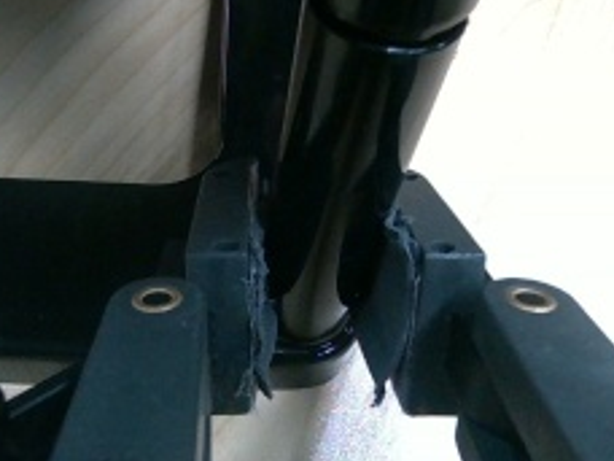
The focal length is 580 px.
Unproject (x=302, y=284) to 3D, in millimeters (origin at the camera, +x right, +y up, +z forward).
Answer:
(-1, -9, 94)

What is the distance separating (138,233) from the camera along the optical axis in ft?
0.373

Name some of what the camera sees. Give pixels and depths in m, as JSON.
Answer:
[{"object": "black post", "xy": [332, 173], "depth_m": 0.078}]

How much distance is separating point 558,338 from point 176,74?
122mm

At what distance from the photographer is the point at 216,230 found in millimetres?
84

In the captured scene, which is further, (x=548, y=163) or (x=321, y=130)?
(x=548, y=163)

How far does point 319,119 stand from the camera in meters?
0.073

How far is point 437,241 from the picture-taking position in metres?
0.084

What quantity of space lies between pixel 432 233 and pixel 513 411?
1.11 inches

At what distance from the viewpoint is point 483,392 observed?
76 mm

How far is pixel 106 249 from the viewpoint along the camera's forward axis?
0.110m

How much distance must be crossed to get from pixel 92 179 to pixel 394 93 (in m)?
0.091

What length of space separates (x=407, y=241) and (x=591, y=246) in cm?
8.1

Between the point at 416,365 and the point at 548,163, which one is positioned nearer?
the point at 416,365

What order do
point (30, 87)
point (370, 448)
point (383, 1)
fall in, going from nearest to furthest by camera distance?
point (383, 1) → point (370, 448) → point (30, 87)

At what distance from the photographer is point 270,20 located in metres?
0.164

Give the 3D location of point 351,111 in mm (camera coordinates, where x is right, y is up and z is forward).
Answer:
(5, 14, 70)

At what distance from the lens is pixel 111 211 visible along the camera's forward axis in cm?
11.6
